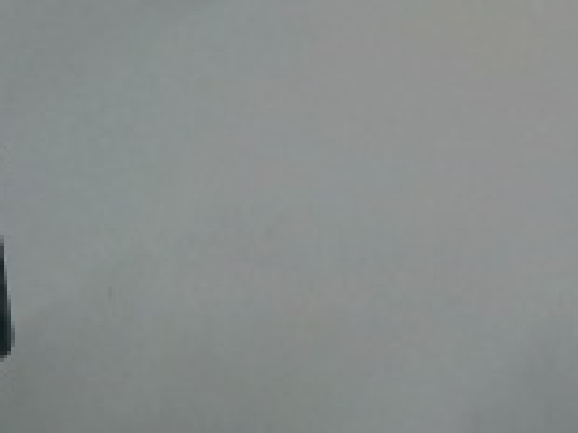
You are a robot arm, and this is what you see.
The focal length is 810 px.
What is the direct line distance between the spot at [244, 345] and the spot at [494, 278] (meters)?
It's about 0.056 meters.
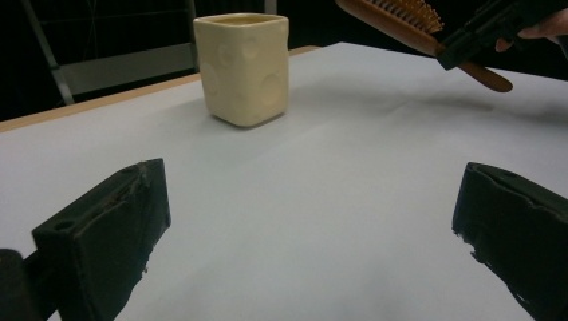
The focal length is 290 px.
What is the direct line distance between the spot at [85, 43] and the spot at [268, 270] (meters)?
It's about 1.753 meters.
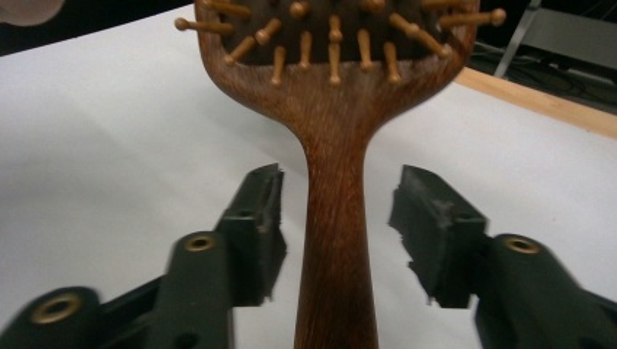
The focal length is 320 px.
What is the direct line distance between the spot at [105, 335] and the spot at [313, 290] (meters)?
It's about 0.046 meters.
